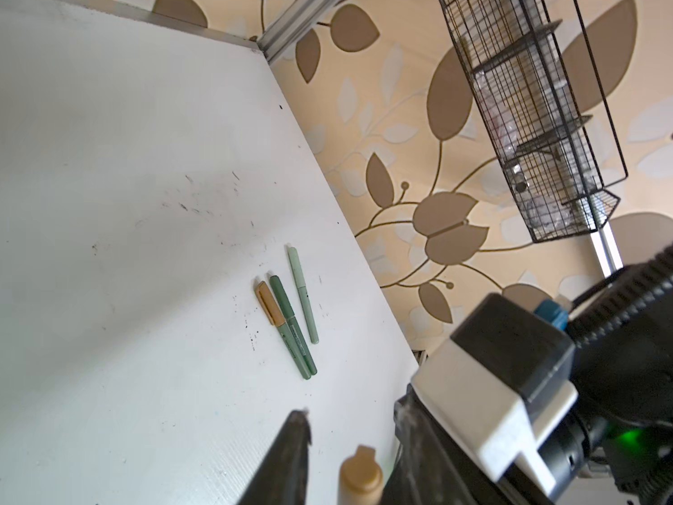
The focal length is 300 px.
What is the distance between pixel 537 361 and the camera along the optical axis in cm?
8.5

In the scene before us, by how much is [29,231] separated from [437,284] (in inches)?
25.18

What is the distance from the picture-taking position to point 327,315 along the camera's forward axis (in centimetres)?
49.1

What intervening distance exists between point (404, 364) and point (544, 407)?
58.8 cm

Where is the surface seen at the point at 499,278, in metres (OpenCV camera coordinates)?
(0.345, 0.050, 0.611)

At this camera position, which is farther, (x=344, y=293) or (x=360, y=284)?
(x=360, y=284)

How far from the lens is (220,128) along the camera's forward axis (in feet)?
1.443

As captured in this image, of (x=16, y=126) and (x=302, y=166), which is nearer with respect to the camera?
(x=16, y=126)

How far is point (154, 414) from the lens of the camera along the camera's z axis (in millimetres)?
269

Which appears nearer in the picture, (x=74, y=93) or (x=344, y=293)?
(x=74, y=93)

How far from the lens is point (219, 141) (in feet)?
1.415

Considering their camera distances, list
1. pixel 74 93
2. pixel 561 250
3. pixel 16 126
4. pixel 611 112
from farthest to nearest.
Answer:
pixel 561 250 → pixel 611 112 → pixel 74 93 → pixel 16 126

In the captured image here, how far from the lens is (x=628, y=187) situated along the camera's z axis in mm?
464

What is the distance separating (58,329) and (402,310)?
24.74 inches

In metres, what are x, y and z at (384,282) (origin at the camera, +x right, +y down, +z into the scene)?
(0.121, 0.069, 0.734)

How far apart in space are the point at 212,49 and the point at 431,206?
0.463 meters

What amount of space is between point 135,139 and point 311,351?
31.9 centimetres

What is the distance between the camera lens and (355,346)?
524mm

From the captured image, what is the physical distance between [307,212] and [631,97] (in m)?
0.532

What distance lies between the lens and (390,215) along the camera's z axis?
66.7 centimetres

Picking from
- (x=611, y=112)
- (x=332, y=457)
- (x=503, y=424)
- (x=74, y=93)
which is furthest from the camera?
(x=611, y=112)

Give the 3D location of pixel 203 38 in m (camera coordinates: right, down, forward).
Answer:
(-0.200, -0.303, 0.475)

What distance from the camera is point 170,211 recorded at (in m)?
0.341
